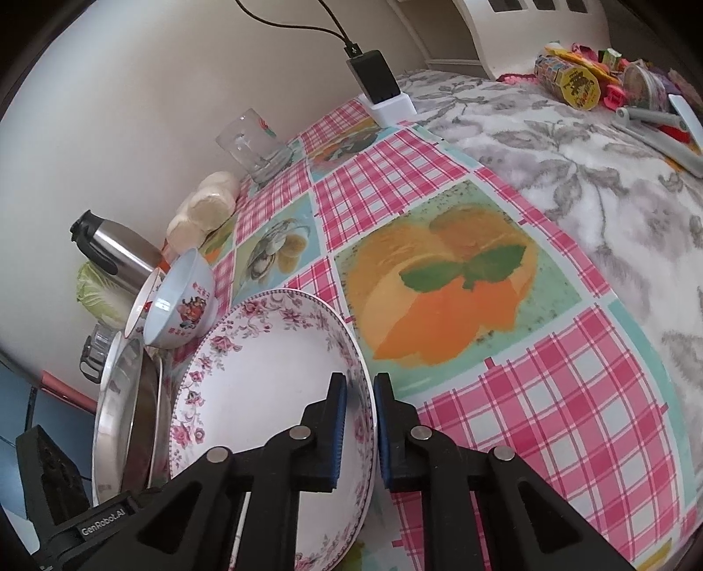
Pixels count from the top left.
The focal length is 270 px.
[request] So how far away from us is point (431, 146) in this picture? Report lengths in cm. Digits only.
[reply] 20.2
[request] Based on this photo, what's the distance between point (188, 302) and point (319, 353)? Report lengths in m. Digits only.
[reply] 0.141
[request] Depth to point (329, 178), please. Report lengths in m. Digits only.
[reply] 0.263
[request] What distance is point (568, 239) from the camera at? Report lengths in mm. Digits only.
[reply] 106
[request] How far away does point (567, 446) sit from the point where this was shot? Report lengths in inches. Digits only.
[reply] 2.7
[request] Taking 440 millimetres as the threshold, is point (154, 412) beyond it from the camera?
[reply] no
